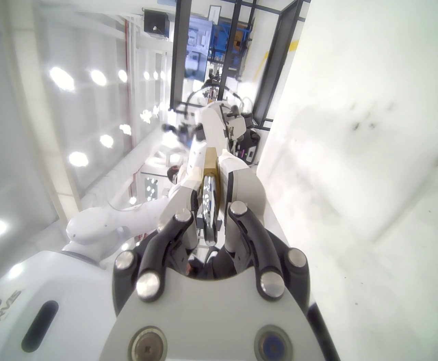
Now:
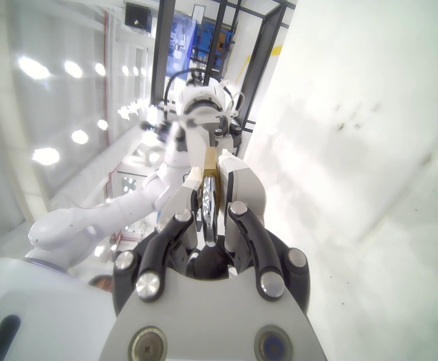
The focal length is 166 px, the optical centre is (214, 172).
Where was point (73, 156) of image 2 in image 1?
[101, 158]
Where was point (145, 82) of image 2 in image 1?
[164, 86]
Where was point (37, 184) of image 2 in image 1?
[69, 184]
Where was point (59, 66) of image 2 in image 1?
[85, 75]
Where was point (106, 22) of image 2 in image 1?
[127, 29]
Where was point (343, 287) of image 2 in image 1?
[357, 287]
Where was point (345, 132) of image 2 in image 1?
[360, 131]
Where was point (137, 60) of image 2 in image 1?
[157, 65]
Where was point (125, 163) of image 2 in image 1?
[147, 165]
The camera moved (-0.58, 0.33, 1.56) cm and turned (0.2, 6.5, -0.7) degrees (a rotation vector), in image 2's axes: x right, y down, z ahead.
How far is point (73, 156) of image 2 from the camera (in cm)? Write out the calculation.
Same point in image 1: (101, 158)
Lens distortion: too large to triangulate
Estimated depth ≈ 381.8 cm
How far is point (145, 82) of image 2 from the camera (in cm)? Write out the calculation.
Same point in image 1: (164, 86)
Lens distortion: small
With the camera's turn undone = (164, 86) rotated by (-0.2, -6.5, 0.7) degrees = (144, 82)
Shift in x = 144 − 145 = -1 px, too small to triangulate
Estimated depth ≈ 521.0 cm
